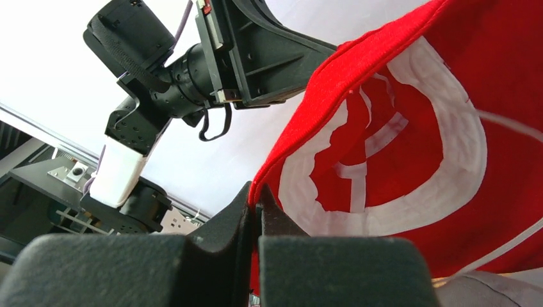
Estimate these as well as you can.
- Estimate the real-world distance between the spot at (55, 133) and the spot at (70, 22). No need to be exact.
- 377 millimeters
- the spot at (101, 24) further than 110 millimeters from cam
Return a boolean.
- True
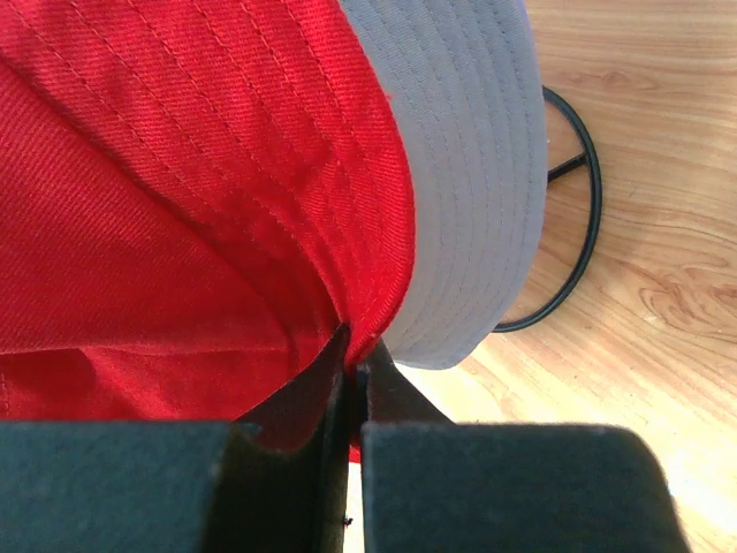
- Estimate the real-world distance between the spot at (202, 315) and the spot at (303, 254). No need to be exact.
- 39 millimeters
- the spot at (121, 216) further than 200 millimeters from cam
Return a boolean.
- False
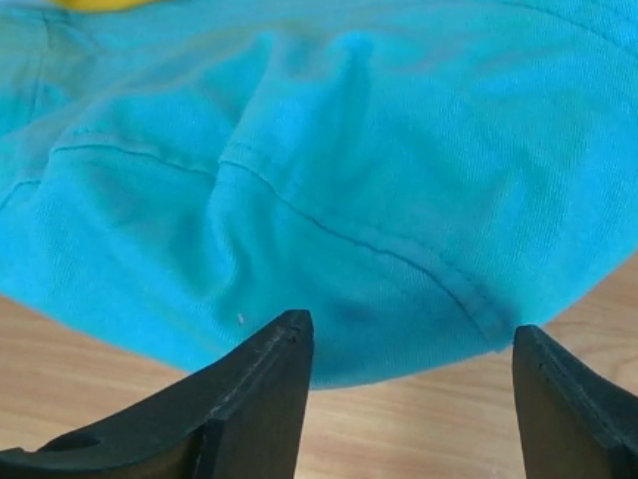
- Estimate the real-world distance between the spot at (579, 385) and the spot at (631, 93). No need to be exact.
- 88 millimeters
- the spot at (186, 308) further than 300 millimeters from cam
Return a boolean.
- False
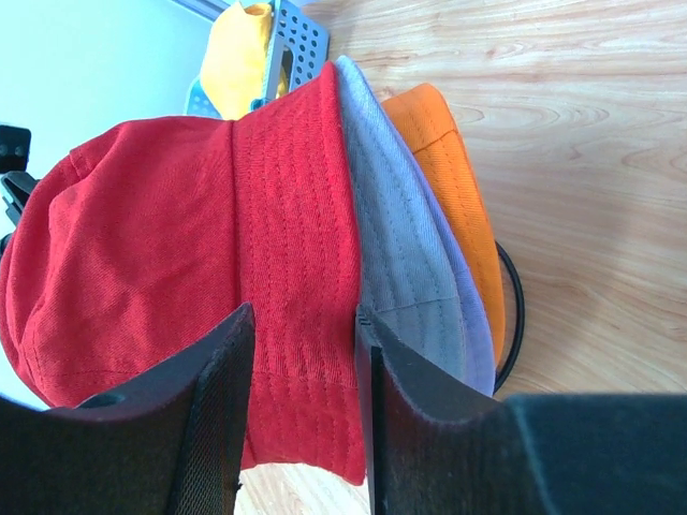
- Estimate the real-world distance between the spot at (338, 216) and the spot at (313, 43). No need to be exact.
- 462 millimeters
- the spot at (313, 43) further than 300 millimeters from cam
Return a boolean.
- True
